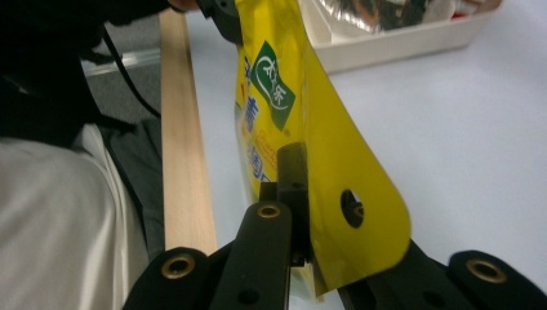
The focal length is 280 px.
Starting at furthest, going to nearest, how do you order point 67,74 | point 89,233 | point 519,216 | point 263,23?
point 67,74, point 89,233, point 519,216, point 263,23

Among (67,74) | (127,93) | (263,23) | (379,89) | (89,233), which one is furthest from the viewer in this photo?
(127,93)

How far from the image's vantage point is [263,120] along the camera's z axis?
0.120m

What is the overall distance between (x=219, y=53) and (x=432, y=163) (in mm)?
276

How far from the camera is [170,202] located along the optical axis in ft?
0.921

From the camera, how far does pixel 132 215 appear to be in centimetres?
29.6

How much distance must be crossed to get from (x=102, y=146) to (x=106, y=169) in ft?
0.130

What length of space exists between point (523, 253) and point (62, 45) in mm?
525

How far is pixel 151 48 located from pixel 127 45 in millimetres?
135

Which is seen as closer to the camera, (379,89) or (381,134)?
(381,134)

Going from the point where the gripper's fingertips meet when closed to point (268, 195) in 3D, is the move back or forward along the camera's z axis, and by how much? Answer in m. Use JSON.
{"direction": "back", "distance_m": 0.026}

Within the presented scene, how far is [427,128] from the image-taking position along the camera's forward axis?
0.927 ft

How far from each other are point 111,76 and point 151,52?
0.214 metres

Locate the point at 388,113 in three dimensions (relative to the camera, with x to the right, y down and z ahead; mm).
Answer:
(122, -44, 295)

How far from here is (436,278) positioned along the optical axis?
0.051 m

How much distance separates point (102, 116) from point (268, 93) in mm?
416

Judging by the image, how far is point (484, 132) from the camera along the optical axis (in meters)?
0.275

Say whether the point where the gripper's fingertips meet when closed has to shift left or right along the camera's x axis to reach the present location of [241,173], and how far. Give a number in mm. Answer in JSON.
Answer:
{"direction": "left", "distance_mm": 39}

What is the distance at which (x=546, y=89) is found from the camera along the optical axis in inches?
11.63

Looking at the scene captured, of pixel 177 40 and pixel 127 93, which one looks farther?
pixel 127 93

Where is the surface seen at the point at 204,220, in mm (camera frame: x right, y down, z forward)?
(-65, 62, 265)

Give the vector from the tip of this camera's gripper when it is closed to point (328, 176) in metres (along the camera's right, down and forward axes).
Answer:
(0.005, -0.001, -0.044)

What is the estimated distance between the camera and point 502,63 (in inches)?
12.51

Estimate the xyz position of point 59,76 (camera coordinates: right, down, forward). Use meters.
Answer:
(-0.284, -0.104, 0.371)

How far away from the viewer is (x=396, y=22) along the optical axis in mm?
301

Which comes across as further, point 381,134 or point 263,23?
point 381,134

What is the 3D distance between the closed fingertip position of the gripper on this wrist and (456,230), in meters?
0.195
